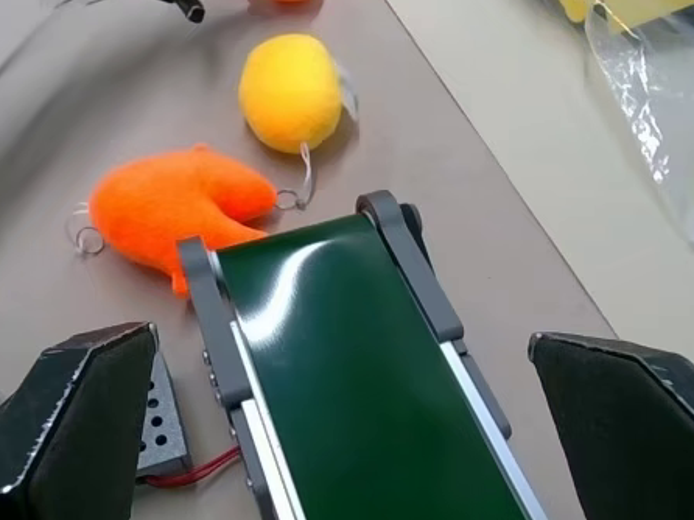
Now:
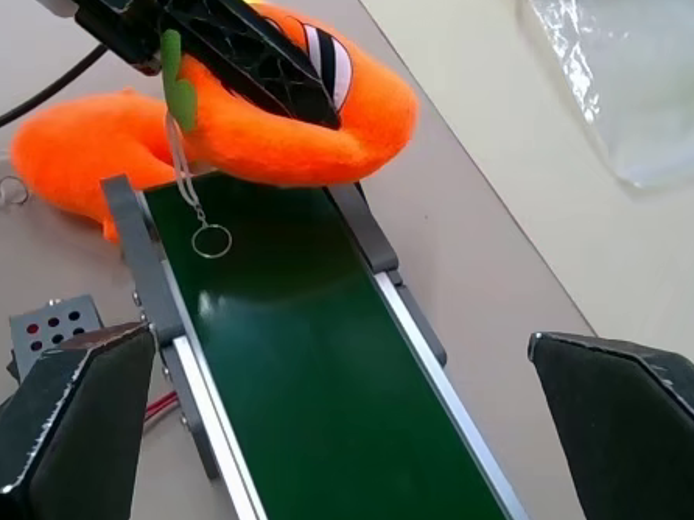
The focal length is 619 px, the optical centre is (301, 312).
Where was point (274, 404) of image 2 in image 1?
[337, 469]
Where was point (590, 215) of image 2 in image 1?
[659, 279]
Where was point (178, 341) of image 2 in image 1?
[245, 404]
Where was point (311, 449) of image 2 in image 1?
[373, 517]
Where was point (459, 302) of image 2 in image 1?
[522, 366]
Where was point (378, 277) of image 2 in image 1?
[443, 346]
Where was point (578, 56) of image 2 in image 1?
[647, 117]
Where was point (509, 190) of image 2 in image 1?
[575, 251]
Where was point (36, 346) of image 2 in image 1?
hidden
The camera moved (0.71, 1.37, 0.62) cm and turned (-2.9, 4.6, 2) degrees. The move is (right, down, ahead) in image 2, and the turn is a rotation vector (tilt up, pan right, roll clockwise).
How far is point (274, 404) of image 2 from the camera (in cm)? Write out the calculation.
Same point in image 1: (337, 469)
Lens distortion: small
Without the rotation = (337, 469) rotated by (2.9, -4.6, -2) degrees = (292, 435)
Parallax in y = 435 - 404 = 31 px
Pixels from centre = 435 - 312 = 123 px
Depth = (focal length * move down - pixels from centre * move ahead) / parallax = (619 * 1.37 - 123 * 0.62) / 31 = (848.03 - 76.26) / 31 = 771.77 / 31 = 24.9 cm
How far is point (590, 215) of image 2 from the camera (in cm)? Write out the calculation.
Same point in image 1: (659, 279)
Lens distortion: small
Without the rotation = (659, 279) rotated by (2.9, -4.6, -2) degrees = (595, 238)
Parallax in y = 238 - 215 = 23 px
Pixels from centre = 238 - 312 = -74 px
Depth = (focal length * move down - pixels from centre * move ahead) / parallax = (619 * 1.37 - (-74) * 0.62) / 23 = (848.03 - (-45.88)) / 23 = 893.91 / 23 = 38.9 cm
